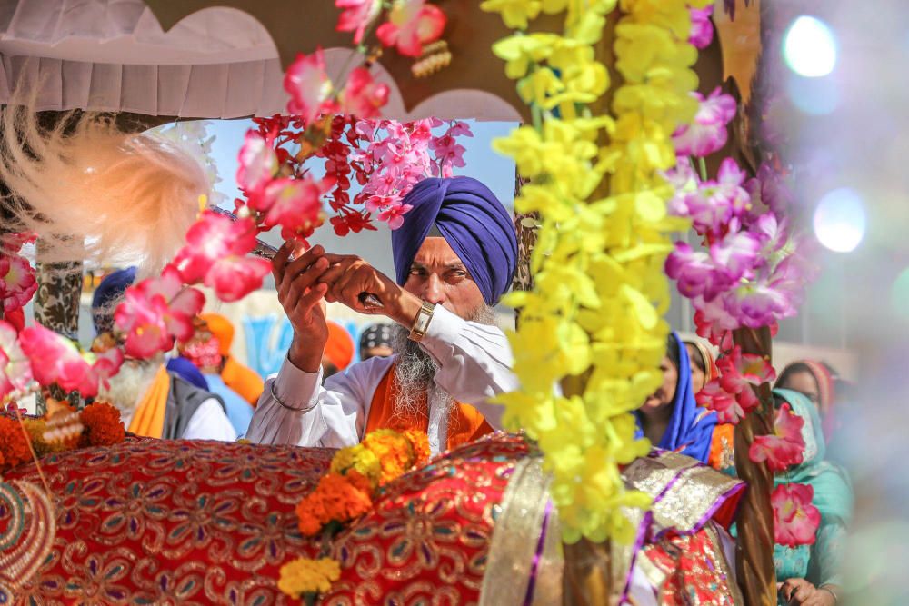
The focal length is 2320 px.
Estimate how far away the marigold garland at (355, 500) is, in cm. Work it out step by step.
Endpoints: (407, 430), (283, 594)
Real size ≈ 28.3 cm
Size in the image = √((407 - 283)² + (594 - 430)²) = 206 px
Depth = focal length × real size / size in the image = 2320 × 28.3 / 206 = 318.7 cm
